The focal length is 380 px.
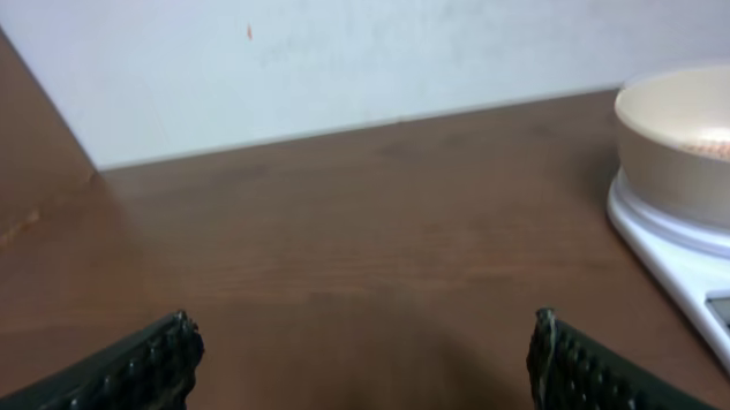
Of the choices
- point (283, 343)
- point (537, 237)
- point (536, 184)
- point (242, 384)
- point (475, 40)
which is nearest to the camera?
point (242, 384)

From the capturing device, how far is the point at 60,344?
338 mm

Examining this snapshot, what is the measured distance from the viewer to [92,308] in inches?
14.59

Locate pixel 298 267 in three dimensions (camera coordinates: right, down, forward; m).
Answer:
(-0.064, 0.060, 0.359)

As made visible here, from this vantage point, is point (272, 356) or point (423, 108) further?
point (423, 108)

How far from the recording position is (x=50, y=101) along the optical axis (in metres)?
0.587

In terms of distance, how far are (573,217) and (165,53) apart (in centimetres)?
57.2

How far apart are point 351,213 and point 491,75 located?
1.026 ft

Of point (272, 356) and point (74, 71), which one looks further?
point (74, 71)

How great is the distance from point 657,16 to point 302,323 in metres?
0.601

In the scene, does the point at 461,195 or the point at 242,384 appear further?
the point at 461,195

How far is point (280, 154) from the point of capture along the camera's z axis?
582 millimetres

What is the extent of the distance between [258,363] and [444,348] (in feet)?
0.453

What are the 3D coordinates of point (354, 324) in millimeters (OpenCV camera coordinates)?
(-8, 93, 292)

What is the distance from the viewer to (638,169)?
0.264 m

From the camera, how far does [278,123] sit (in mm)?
599

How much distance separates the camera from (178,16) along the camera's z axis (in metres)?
0.515

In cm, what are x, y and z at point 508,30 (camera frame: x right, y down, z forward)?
(19.7, -24.1, 51.2)

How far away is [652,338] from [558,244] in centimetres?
9.7

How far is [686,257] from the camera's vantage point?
25.3 centimetres

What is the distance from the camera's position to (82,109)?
595 mm

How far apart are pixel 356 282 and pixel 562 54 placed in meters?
0.451

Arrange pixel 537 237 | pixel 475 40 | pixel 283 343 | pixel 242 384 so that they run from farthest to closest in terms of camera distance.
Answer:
pixel 475 40
pixel 537 237
pixel 283 343
pixel 242 384
